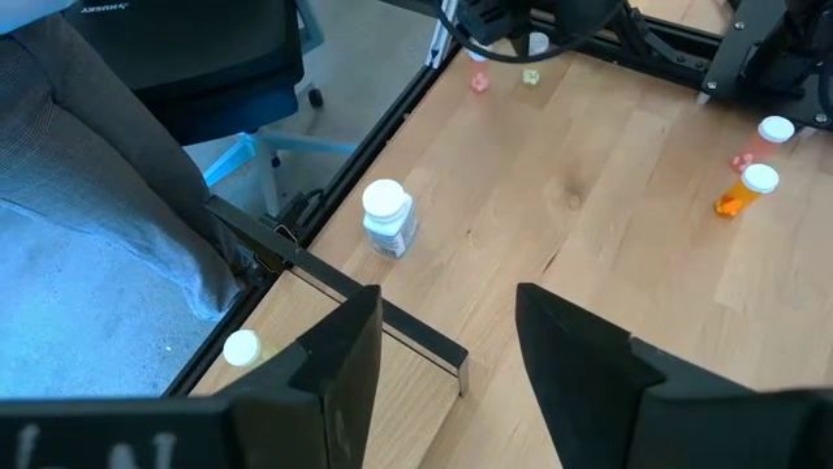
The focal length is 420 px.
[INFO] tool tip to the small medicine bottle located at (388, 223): 0.283 meters
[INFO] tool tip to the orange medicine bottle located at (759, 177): 0.403 meters
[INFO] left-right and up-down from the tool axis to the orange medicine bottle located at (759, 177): 0.298 meters to the right / 0.030 meters down
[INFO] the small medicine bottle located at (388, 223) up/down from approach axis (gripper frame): 0.074 meters down
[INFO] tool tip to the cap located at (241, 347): 0.255 meters
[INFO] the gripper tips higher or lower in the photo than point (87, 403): higher
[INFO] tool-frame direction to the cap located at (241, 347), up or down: down
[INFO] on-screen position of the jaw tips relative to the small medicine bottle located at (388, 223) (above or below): below
